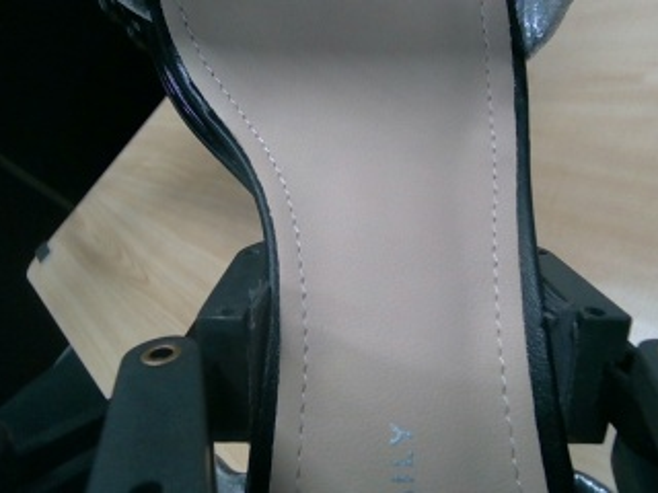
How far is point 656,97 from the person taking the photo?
261 millimetres

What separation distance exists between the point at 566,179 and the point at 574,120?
4.8cm

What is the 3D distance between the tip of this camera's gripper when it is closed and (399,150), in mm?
36

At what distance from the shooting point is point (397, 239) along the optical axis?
0.081m

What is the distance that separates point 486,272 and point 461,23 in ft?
0.163

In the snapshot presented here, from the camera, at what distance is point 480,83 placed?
8.5 centimetres

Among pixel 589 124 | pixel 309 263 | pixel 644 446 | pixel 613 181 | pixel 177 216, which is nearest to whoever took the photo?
pixel 644 446

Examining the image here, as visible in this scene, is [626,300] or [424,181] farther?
[626,300]

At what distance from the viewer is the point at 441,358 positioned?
0.236 feet

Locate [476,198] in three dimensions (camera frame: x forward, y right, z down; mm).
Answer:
(81, 27, -9)

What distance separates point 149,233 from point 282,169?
467mm

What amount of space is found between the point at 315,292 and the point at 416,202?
0.98 inches

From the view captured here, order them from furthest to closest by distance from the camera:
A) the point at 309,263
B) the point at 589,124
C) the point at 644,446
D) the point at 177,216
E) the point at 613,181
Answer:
the point at 177,216
the point at 589,124
the point at 613,181
the point at 309,263
the point at 644,446

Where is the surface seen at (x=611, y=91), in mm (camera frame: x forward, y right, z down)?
(280, 184, -101)

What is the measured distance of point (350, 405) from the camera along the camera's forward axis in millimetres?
72

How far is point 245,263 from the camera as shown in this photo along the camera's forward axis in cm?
8.7

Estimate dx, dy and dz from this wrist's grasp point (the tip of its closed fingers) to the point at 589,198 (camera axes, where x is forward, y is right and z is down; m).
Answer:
(0.141, 0.138, -0.035)

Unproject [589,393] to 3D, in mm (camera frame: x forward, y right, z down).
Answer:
(67, 40, 23)

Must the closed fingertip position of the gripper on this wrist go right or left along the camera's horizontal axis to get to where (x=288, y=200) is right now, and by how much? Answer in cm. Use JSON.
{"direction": "left", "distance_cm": 2.2}

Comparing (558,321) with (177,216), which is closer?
(558,321)

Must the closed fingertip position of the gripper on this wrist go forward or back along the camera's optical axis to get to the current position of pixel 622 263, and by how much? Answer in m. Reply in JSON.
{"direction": "forward", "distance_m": 0.114}

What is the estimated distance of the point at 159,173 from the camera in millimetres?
578

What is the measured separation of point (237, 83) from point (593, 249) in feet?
0.735

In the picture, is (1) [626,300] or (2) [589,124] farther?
(2) [589,124]

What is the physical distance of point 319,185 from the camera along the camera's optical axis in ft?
0.280

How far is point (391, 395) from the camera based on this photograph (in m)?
0.071
